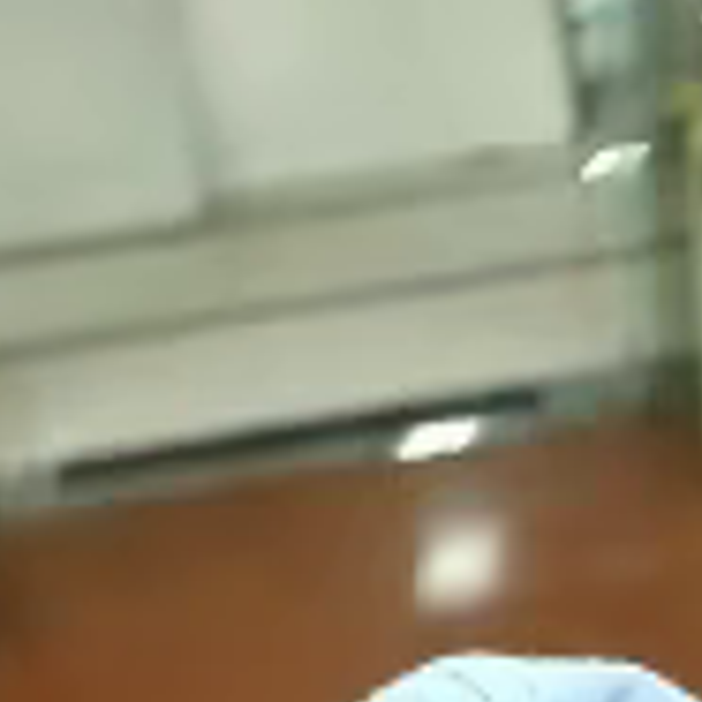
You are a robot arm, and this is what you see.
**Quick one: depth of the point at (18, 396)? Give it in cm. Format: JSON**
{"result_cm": 178}

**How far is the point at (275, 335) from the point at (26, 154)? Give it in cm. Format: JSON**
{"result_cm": 29}

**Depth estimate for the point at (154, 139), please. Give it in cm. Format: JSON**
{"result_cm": 173}

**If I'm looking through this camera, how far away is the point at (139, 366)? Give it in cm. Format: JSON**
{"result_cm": 180}

